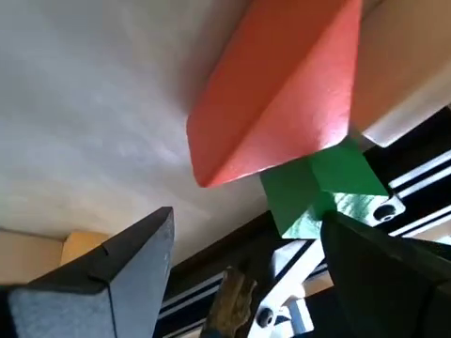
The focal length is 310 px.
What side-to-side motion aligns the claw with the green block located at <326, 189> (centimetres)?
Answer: 2.5 cm to the right or so.
